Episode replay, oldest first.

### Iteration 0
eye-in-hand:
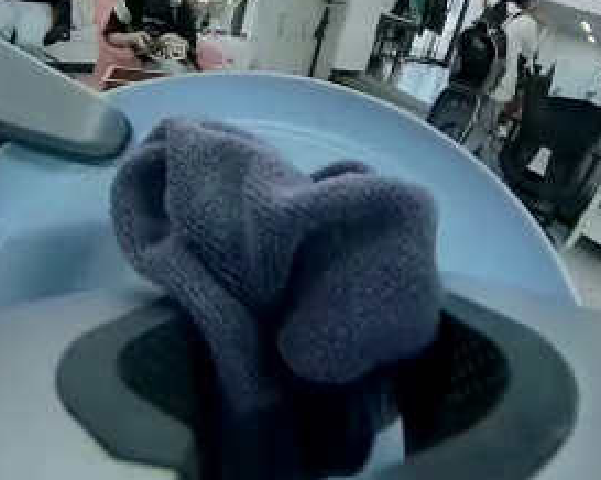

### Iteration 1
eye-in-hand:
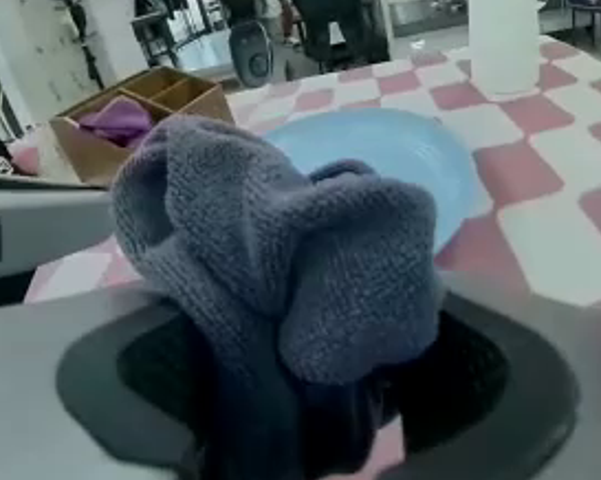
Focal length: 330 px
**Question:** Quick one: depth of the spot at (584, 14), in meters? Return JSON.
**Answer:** {"result_m": 1.6}

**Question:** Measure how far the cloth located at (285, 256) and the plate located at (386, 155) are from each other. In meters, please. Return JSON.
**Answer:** {"result_m": 0.3}

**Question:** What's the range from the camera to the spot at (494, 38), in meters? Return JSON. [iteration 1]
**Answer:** {"result_m": 0.3}

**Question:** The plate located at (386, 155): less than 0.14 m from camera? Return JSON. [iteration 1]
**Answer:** {"result": false}

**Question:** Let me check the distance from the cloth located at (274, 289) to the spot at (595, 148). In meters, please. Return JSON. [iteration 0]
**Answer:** {"result_m": 2.1}

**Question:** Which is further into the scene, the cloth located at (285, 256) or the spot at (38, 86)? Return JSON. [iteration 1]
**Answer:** {"result": "spot at (38, 86)"}

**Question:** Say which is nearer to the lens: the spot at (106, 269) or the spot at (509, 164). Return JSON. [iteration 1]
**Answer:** {"result": "spot at (509, 164)"}

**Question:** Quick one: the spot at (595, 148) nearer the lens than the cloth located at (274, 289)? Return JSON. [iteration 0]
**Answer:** {"result": false}

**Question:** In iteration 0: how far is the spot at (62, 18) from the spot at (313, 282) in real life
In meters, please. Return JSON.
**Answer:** {"result_m": 2.8}

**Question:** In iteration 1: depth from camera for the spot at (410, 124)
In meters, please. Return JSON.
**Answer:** {"result_m": 0.3}

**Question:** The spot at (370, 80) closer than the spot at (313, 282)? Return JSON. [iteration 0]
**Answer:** {"result": false}

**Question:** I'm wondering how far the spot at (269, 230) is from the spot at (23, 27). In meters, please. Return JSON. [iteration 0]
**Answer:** {"result_m": 2.7}

